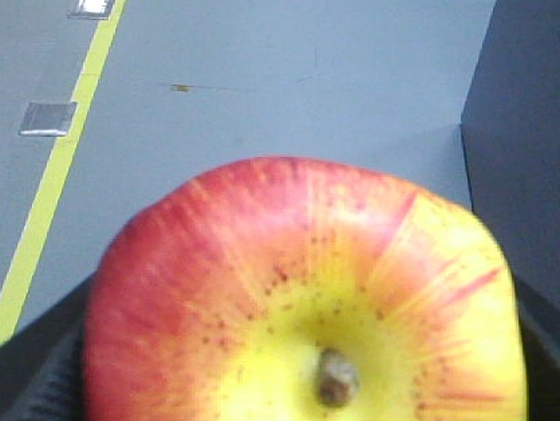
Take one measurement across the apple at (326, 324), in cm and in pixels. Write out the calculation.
Actual size ≈ 6.0 cm
Opposite edges: (86, 324), (517, 324)
Size in the image = 517 - 86 = 431 px
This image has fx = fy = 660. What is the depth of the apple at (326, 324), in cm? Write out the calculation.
Distance from the camera = focal length · actual size / size in the image = 660 · 6.0 / 431 = 9.2 cm
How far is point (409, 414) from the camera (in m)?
0.09
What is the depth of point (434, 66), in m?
1.80
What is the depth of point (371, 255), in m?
0.09
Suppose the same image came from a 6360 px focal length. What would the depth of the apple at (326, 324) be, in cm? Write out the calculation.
Distance from the camera = focal length · actual size / size in the image = 6360 · 6.0 / 431 = 88.5 cm
